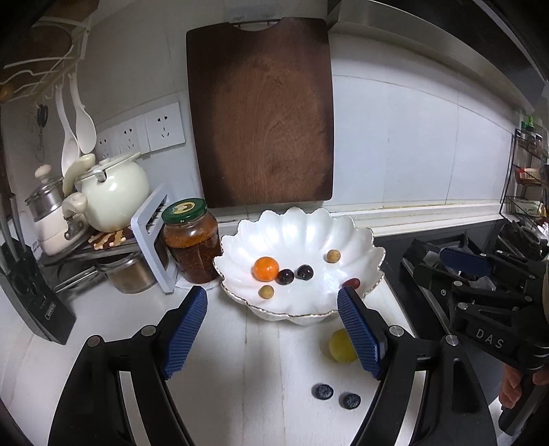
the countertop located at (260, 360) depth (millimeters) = 251
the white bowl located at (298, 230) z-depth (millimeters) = 460
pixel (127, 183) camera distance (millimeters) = 304
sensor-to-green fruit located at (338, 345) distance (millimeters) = 221
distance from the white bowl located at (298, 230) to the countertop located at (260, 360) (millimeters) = 285
